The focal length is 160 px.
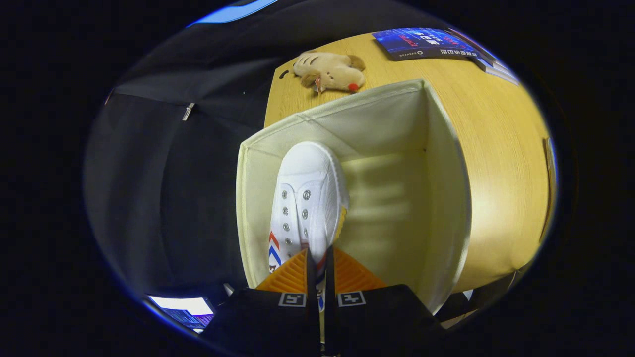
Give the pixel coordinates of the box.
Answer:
[447, 198]

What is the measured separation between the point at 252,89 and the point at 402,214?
833 millimetres

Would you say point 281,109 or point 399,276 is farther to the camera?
point 281,109

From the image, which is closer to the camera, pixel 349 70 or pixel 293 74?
pixel 349 70

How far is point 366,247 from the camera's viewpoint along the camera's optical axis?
24.0 cm

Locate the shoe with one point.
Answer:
(307, 198)

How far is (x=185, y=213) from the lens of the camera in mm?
497

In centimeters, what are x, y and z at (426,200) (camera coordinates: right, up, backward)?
(14.7, -2.4, -19.4)

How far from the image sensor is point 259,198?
174 millimetres

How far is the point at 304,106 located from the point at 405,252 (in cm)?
40.2

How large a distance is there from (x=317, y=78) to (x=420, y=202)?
1.013 ft

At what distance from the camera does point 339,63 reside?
0.783 feet

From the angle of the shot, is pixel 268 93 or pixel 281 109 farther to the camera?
pixel 268 93

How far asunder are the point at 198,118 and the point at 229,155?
0.944ft

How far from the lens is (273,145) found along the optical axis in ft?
0.54

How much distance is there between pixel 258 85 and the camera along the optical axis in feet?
1.94

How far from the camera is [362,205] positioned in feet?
0.81

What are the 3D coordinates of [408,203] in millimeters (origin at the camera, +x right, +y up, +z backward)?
(123, -30, -209)

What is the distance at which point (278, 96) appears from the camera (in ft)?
1.40
